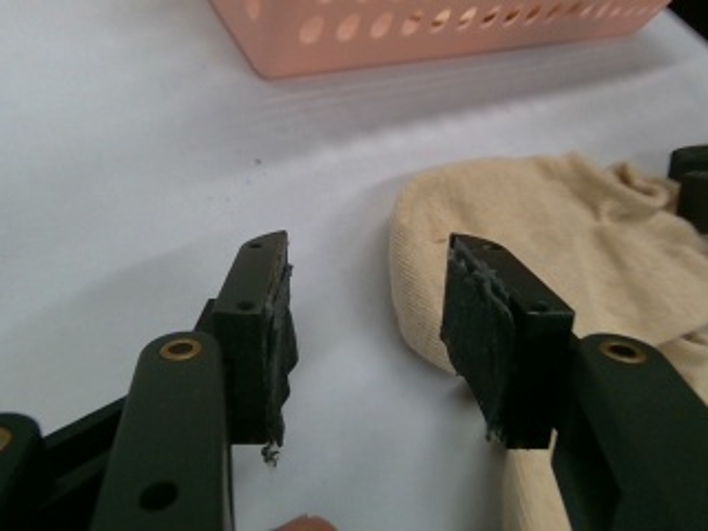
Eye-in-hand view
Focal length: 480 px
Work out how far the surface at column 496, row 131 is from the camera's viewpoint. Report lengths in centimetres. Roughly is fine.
21
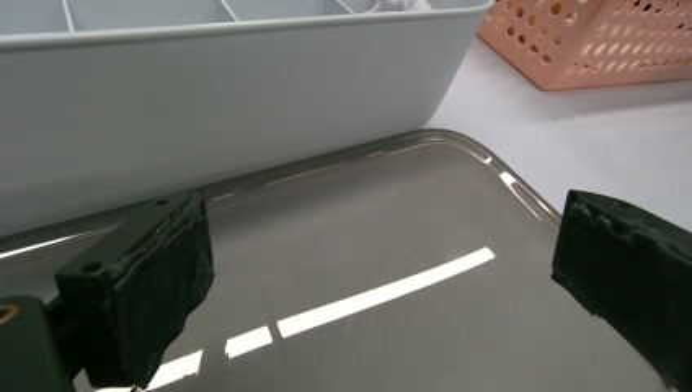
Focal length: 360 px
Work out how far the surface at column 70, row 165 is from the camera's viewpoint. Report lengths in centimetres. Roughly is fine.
12
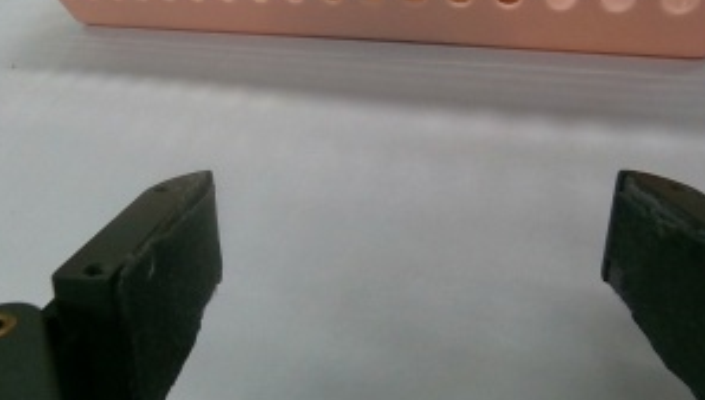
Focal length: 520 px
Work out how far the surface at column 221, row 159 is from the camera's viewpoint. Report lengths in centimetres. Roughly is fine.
17
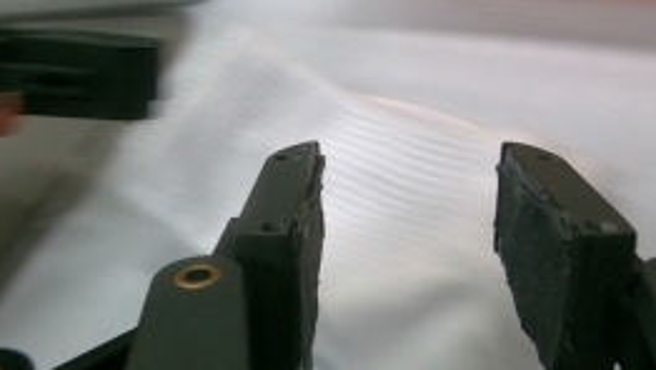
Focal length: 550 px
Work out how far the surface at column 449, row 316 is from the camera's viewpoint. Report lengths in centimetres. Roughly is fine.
15
